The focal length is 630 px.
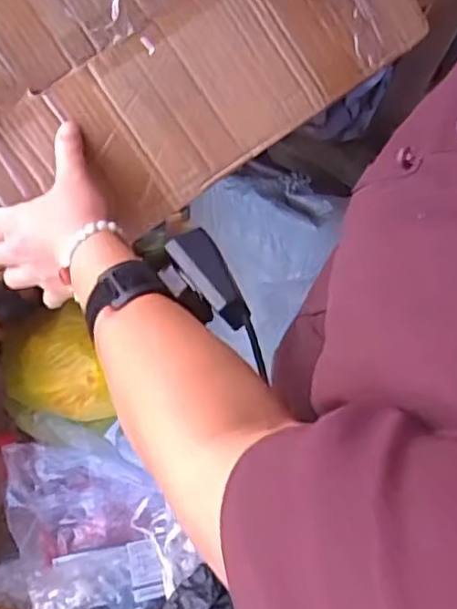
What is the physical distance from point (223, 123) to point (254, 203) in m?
0.328

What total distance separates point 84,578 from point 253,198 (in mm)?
798

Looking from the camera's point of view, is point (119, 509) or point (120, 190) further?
point (119, 509)

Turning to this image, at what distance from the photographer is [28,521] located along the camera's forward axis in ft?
4.001

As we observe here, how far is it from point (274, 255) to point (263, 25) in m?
0.411

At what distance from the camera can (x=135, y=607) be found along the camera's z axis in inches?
47.11

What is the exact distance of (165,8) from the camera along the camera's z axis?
1.630ft

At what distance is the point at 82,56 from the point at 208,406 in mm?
339

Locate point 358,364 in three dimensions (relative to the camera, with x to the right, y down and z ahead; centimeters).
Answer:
(4.9, 2.2, 24.4)

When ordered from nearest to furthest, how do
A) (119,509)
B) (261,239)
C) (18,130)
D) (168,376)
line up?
(168,376) < (18,130) < (261,239) < (119,509)

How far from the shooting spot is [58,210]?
45.3cm

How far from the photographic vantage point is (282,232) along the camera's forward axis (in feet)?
2.805

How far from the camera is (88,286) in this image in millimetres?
422

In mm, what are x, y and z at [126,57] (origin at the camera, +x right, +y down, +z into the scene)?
(-85, -205, 497)

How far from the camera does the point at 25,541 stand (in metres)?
1.218

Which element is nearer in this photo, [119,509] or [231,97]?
[231,97]

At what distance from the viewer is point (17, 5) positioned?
0.466m

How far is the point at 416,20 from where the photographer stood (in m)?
0.535

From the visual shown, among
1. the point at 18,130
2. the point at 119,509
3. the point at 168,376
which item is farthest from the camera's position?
the point at 119,509

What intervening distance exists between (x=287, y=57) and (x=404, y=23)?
0.109 metres

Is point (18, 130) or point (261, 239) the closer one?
point (18, 130)

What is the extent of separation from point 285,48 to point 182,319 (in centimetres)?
29.4

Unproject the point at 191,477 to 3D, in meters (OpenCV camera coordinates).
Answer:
(-0.016, 0.071, 0.275)
